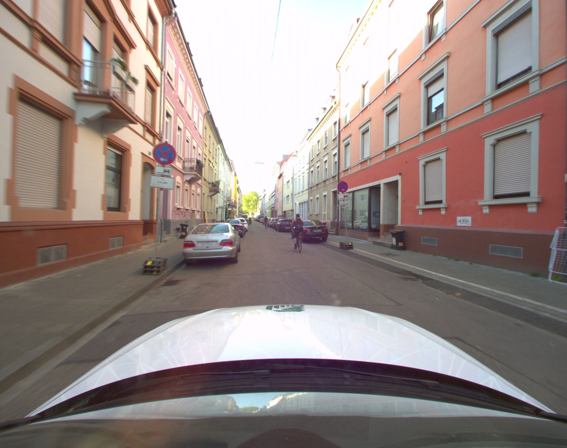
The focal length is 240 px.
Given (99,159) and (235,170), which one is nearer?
(99,159)

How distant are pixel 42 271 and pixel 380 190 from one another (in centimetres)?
1383

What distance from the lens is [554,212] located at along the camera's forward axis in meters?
5.80

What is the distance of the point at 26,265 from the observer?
481 cm

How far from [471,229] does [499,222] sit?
32.8 inches

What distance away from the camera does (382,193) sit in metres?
13.1

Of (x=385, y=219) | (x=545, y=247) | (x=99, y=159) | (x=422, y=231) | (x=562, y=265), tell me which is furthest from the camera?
(x=385, y=219)

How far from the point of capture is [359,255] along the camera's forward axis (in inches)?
397

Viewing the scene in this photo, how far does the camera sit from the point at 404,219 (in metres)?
11.4

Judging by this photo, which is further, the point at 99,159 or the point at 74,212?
the point at 99,159

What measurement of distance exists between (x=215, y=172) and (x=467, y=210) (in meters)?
28.3

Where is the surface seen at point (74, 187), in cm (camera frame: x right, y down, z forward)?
(-546, -94, 607)

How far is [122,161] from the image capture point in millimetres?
8614

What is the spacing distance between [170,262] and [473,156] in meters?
10.6

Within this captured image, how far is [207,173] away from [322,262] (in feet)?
67.6

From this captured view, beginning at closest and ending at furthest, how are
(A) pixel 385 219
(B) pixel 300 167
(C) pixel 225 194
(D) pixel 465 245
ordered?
1. (D) pixel 465 245
2. (A) pixel 385 219
3. (B) pixel 300 167
4. (C) pixel 225 194

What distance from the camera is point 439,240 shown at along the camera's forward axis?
29.9 feet

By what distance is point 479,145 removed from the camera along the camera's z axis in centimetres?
764

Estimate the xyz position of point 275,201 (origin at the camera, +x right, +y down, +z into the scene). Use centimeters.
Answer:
(-229, -635, 6555)

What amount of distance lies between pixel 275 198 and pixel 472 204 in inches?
2412

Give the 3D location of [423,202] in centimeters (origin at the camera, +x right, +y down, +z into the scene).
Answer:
(604, -94, 1014)

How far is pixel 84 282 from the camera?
5059 millimetres

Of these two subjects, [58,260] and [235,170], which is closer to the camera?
[58,260]
